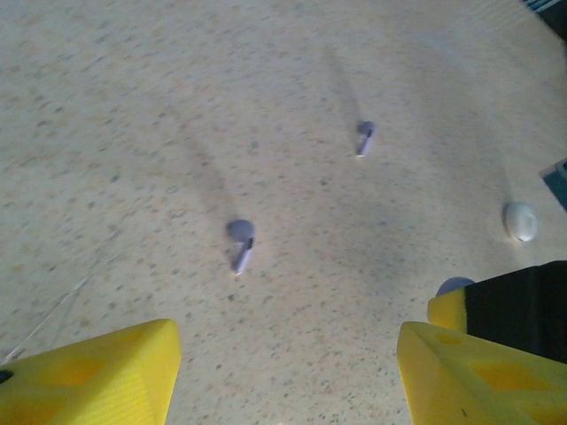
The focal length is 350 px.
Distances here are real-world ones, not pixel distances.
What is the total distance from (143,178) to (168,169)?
0.016 metres

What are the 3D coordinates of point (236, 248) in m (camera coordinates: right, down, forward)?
(-0.030, 0.023, 0.222)

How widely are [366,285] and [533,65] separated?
56.9 centimetres

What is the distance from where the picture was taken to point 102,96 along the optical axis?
0.631ft

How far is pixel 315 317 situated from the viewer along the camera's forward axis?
0.810 ft

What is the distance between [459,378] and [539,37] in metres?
0.801

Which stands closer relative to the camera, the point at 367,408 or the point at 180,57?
the point at 180,57

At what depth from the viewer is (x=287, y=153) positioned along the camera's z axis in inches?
10.16

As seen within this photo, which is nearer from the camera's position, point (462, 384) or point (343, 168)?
point (462, 384)

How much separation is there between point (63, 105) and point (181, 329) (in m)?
0.137

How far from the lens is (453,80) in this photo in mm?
421

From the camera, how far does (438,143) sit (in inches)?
14.79

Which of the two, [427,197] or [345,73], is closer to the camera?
[345,73]

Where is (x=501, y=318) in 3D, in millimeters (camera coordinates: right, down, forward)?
(113, 55, 176)

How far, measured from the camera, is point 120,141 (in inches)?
7.64

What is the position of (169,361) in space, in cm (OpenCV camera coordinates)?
(-2.9, 3.8, 8.7)

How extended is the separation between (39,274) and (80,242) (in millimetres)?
23

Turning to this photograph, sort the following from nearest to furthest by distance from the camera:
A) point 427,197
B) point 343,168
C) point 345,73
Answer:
1. point 343,168
2. point 345,73
3. point 427,197

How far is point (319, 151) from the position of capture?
10.88 inches

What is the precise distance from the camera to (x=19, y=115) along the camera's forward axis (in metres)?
0.169

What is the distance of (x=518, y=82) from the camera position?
21.12 inches

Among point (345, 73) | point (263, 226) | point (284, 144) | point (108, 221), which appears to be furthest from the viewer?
point (345, 73)

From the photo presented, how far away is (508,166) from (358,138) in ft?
0.950
